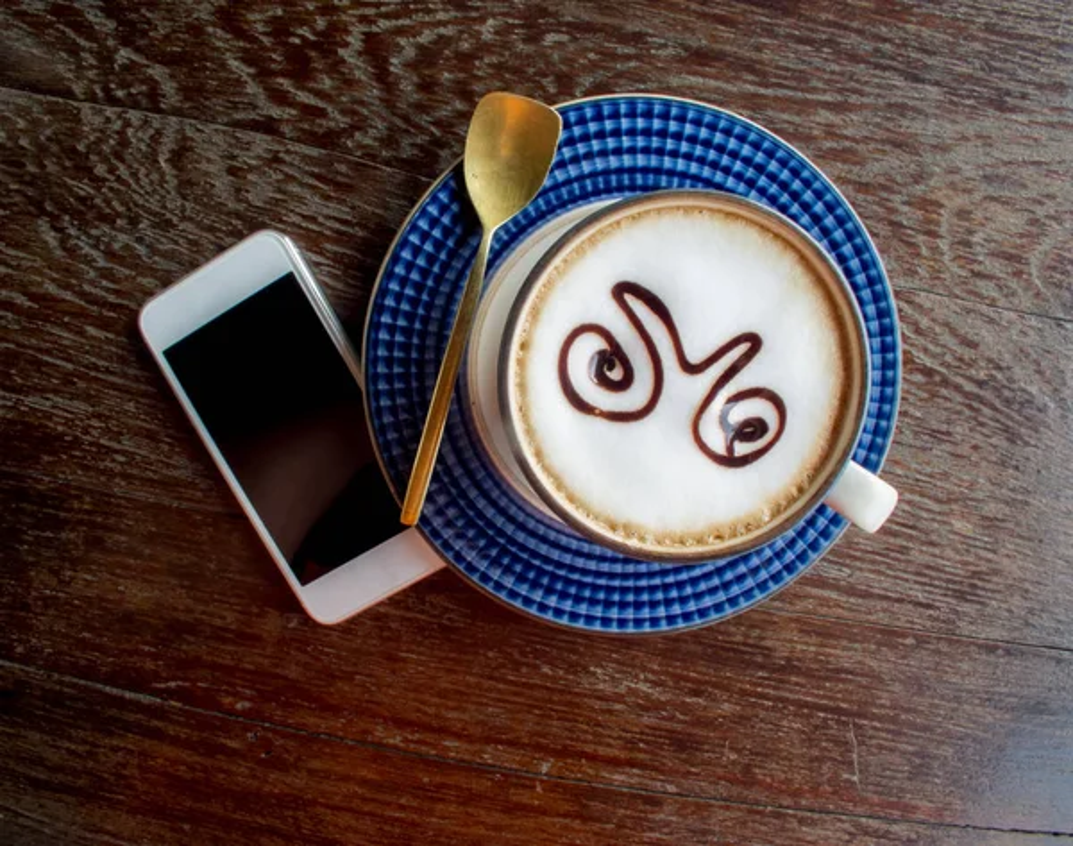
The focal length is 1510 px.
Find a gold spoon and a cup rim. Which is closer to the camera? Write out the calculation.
Gold spoon: pixel (496, 199), depth ≈ 45.9 cm
Cup rim: pixel (787, 514), depth ≈ 41.7 cm
Compare the depths: 41.7 < 45.9
Closer to the camera: cup rim
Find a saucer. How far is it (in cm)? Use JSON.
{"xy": [471, 455], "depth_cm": 46.8}
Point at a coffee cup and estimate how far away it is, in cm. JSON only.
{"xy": [676, 378], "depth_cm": 40.7}
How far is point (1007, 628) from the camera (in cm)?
53.4
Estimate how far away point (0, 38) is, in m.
0.498
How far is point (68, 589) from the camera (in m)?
0.513
